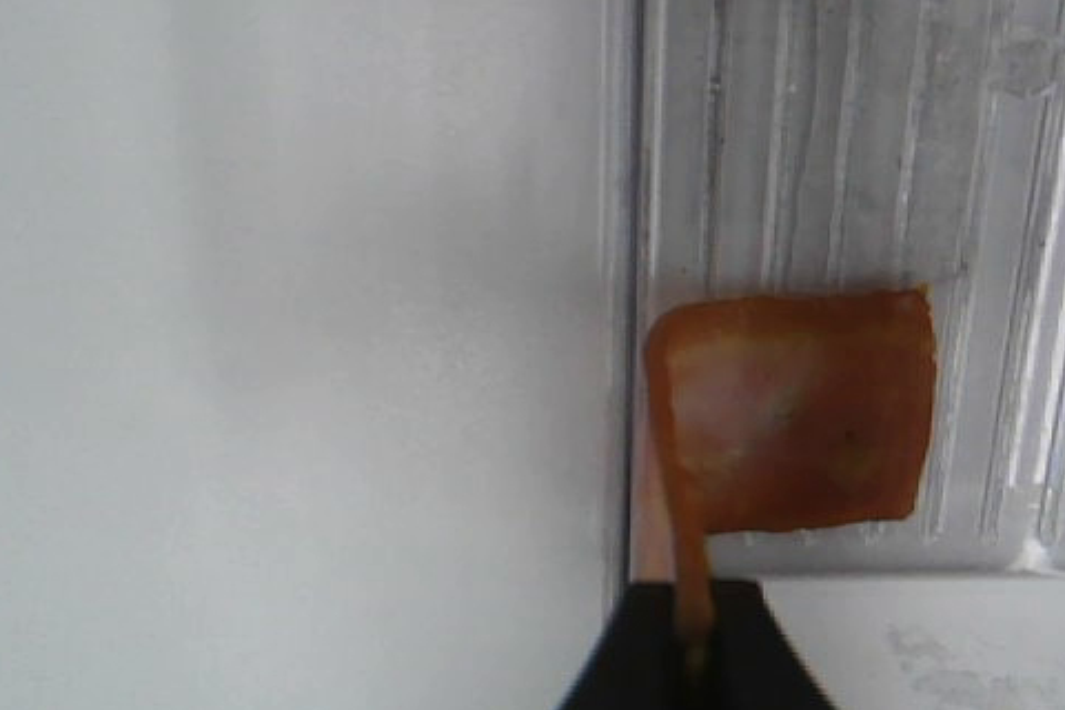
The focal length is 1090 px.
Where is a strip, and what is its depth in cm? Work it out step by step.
Location: (793, 422)
Opposite edges: (658, 477), (930, 441)
Apparent span = √((930 − 658)² + (477 − 441)²) = 274 px
Actual span ≈ 4.8 cm
Distance = focal length × actual span ÷ apparent span = 1090 × 4.8 ÷ 274 = 19.1 cm
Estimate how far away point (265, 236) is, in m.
0.173
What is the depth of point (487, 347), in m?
0.183
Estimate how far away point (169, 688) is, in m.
0.198
